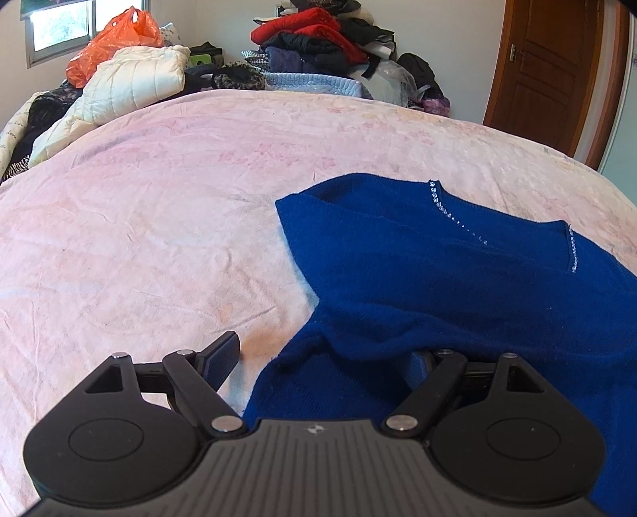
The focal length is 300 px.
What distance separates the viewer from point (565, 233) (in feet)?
0.82

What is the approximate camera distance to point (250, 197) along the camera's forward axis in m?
0.26

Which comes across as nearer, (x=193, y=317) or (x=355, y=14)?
(x=193, y=317)

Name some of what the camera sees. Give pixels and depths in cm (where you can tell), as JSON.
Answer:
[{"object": "brown panelled wooden door", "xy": [557, 71]}, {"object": "orange plastic bag", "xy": [116, 43]}, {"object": "cream quilted jacket", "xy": [135, 80], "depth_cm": 49.5}, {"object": "royal-blue knitted jumper", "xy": [457, 278], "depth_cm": 16.8}]

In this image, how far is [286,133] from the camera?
1.262 feet

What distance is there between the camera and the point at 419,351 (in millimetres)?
109

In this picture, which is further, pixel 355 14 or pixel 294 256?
pixel 355 14

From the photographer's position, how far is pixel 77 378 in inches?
4.77

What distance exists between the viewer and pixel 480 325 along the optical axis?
14.3 centimetres

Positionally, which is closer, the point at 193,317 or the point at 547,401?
the point at 547,401

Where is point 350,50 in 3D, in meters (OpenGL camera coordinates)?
(0.203, 1.238, -1.396)

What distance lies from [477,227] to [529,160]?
14.53 inches

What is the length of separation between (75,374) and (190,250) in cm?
12.2

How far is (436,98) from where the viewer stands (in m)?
1.65

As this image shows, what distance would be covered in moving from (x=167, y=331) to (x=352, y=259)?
11.9cm

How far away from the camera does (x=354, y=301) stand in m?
0.16

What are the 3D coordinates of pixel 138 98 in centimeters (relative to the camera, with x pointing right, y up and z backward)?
(-40.5, 37.8, -51.1)

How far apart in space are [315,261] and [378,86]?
5.735 ft
